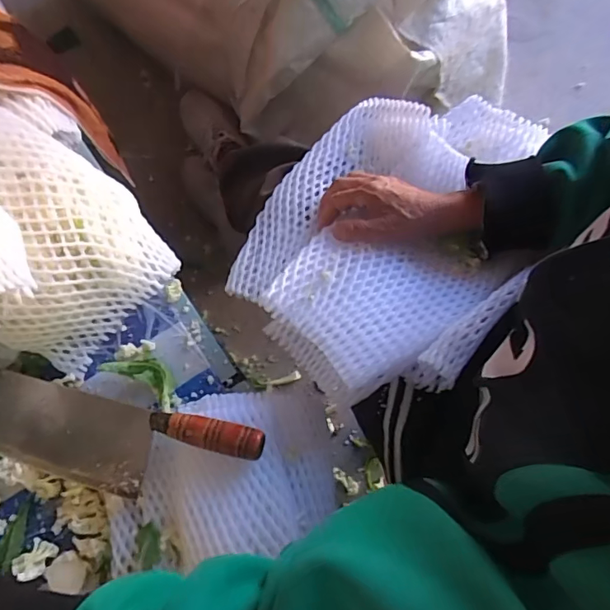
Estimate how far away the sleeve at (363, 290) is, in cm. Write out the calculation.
Opposite edges: (535, 124), (328, 397)
Actual span ≈ 35.7 cm
Apparent span = √((535 − 328)² + (397 − 124)²) = 343 px
Focal length ≈ 490 px
Distance from the camera = focal length × actual span ÷ apparent span = 490 × 35.7 ÷ 343 = 51.0 cm
